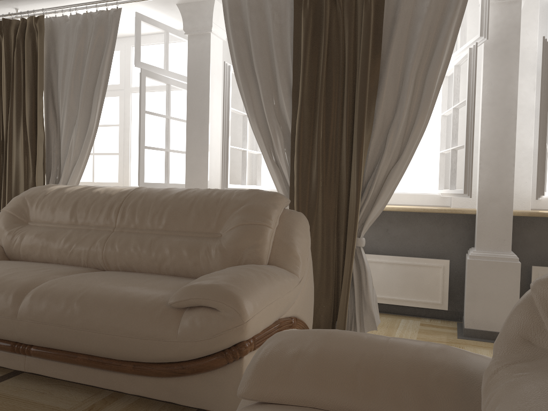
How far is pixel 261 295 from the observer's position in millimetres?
1818

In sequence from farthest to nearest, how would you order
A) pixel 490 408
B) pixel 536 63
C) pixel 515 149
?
pixel 536 63 → pixel 515 149 → pixel 490 408

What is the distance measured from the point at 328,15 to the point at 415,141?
0.92m

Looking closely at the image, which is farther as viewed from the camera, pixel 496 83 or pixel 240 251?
pixel 496 83

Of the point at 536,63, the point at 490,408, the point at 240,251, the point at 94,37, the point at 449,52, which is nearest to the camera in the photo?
the point at 490,408

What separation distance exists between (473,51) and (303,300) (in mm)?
1779

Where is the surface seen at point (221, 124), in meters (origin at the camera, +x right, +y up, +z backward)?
(-0.44, 0.68, -4.00)

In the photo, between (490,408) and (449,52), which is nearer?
(490,408)

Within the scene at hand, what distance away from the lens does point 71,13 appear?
3.89 metres

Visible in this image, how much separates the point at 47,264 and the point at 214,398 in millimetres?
1367

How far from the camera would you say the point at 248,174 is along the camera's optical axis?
13.0ft

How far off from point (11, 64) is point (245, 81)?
6.72 feet

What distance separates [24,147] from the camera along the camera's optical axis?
375cm

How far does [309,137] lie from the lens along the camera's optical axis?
2.88m

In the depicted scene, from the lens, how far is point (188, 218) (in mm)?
2439

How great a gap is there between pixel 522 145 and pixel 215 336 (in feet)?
8.46

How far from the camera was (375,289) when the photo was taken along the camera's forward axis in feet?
11.4

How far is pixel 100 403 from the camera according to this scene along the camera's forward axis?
1961 mm

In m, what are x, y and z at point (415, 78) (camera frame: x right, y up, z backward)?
(0.82, 0.74, -2.75)

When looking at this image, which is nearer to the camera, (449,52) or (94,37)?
(449,52)

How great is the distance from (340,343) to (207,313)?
76cm

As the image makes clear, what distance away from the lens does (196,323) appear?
1.71 m

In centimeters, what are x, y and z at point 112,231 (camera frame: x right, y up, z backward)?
(-88, -14, -257)
